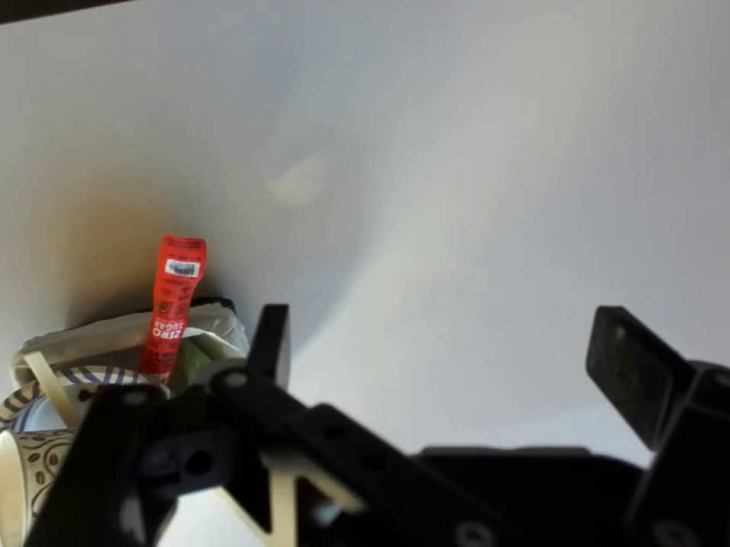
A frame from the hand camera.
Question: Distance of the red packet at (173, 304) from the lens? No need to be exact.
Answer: The red packet at (173, 304) appears at a camera distance of 40 cm.

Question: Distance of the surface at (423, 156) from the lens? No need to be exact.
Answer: The surface at (423, 156) appears at a camera distance of 50 cm.

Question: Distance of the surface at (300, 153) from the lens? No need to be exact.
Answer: The surface at (300, 153) appears at a camera distance of 48 cm.

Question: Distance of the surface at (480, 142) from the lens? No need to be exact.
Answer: The surface at (480, 142) appears at a camera distance of 50 cm.

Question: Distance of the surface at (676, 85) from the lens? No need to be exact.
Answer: The surface at (676, 85) appears at a camera distance of 51 cm.

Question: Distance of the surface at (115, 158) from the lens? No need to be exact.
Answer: The surface at (115, 158) appears at a camera distance of 46 cm.

